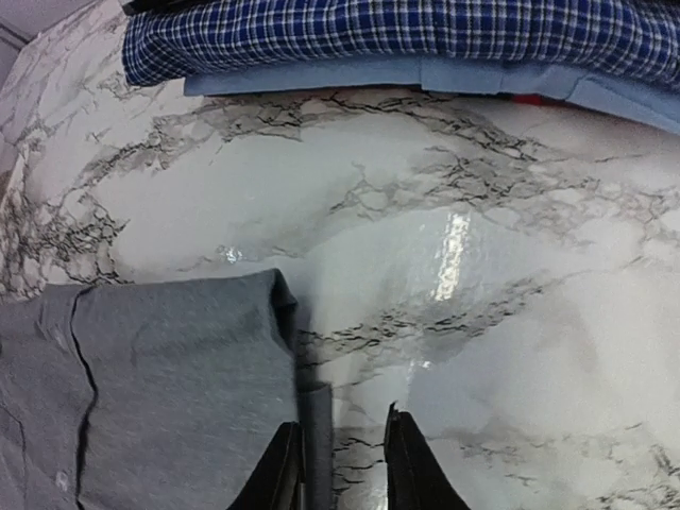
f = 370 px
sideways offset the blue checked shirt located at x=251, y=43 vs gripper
2.8 cm left
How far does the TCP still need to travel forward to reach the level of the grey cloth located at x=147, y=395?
4.3 cm
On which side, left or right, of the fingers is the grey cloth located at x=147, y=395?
Left
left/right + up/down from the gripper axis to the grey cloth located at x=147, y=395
8.7 cm left, 3.8 cm down
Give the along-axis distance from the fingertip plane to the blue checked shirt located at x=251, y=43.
7.0 cm
